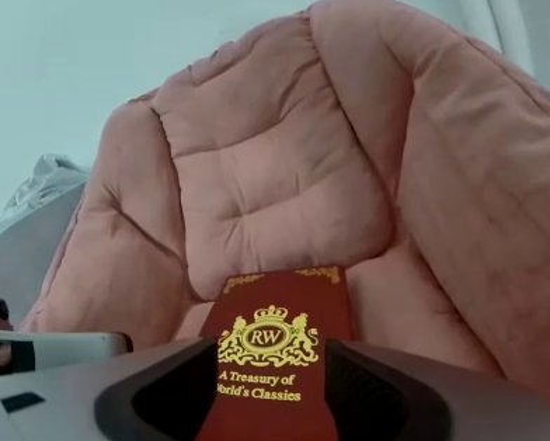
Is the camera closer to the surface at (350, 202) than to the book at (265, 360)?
no
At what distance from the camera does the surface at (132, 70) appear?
approximately 18.1 in
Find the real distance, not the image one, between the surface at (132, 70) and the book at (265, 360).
approximately 28.7 in
